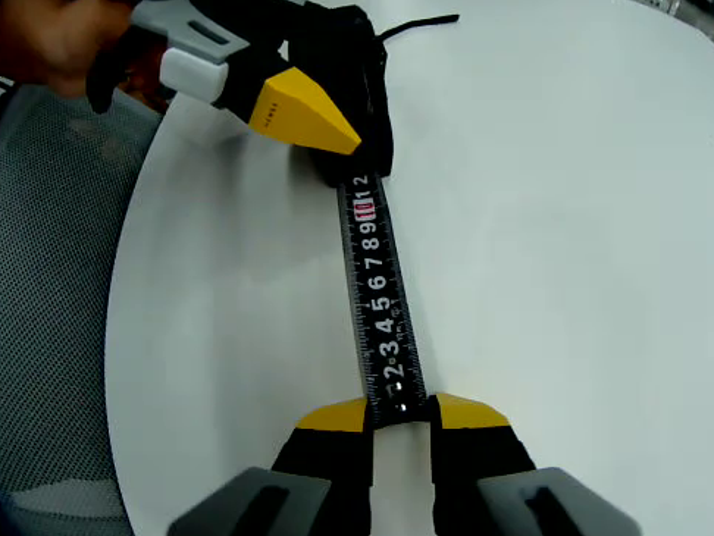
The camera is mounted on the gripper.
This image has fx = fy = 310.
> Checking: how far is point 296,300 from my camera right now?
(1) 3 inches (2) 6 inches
(2)
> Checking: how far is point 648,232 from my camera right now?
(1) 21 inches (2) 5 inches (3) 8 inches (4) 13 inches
(2)
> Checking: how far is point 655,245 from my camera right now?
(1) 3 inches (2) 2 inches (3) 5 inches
(3)
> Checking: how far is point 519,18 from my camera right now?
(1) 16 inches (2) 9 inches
(2)
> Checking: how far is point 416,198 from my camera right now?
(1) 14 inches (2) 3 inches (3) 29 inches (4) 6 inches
(4)
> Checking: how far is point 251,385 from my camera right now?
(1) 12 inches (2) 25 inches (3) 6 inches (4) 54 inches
(3)
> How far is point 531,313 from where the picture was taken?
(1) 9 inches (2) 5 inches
(2)
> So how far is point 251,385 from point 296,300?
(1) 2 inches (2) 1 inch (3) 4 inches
(1)
